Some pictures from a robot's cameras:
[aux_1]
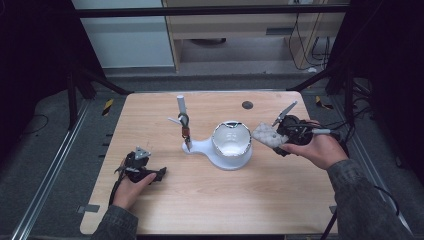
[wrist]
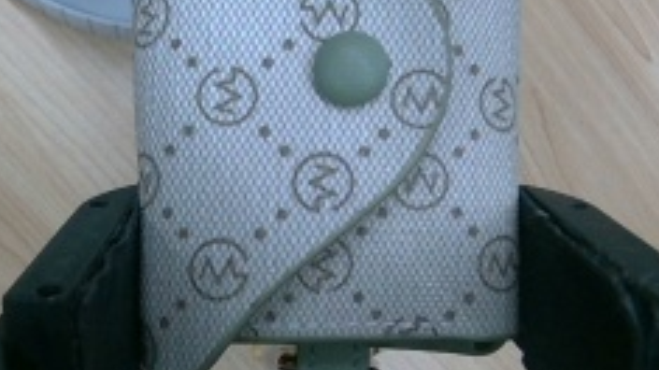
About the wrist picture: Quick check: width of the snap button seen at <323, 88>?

0.01 m

